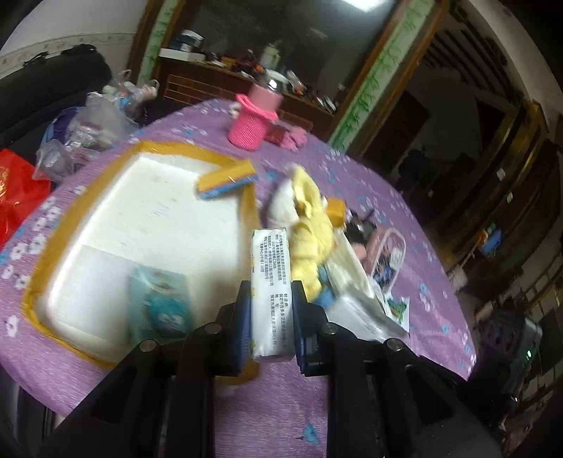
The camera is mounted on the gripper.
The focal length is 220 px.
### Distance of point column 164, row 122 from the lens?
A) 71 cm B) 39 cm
B

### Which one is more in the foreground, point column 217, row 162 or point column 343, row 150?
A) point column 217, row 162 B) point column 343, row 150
A

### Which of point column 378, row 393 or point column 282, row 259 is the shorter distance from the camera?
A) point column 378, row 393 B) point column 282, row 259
A

